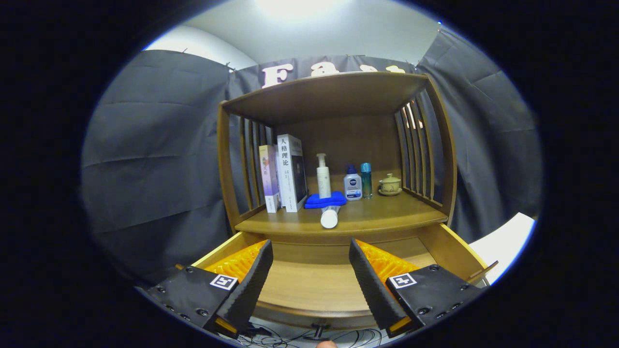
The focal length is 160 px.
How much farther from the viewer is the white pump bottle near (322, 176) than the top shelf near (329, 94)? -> 6.1 in
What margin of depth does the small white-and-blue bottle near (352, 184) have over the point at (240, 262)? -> 16.4 in
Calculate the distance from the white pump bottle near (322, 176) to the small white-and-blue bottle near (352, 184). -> 4.1 in
